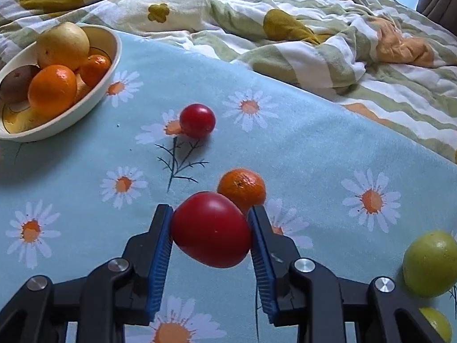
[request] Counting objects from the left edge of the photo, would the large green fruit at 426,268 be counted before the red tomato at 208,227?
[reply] no
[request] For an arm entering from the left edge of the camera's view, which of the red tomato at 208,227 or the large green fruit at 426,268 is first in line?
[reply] the red tomato
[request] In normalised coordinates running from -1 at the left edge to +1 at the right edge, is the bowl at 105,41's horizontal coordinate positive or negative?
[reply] negative
